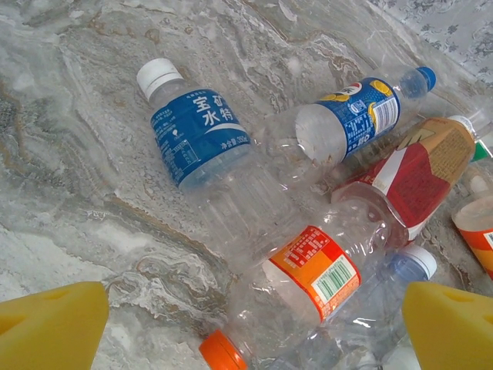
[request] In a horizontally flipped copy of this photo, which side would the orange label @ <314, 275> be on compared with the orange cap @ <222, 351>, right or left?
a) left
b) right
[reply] a) left
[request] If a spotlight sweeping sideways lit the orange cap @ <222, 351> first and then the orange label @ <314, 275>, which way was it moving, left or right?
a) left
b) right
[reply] b) right
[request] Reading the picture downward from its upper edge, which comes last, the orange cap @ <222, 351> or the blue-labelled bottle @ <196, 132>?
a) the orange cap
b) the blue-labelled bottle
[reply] a) the orange cap
